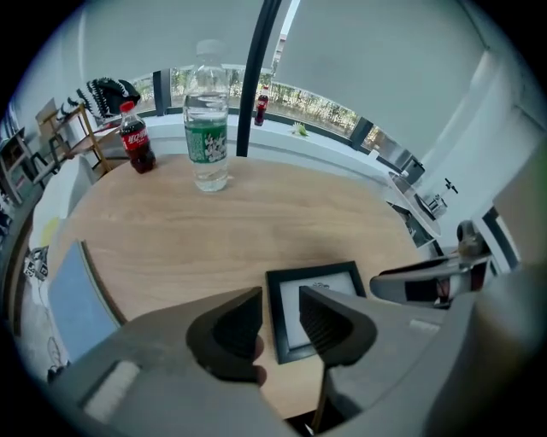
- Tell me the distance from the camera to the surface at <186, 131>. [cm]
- 13.3 centimeters.
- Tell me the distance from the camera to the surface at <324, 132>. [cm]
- 94.3 centimeters.
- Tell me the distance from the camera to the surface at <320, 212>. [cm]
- 26.0 centimeters.
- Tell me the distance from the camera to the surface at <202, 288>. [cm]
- 13.3 centimeters.
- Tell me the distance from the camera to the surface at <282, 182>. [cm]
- 28.9 centimeters.
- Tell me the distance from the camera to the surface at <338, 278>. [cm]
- 17.8 centimeters.
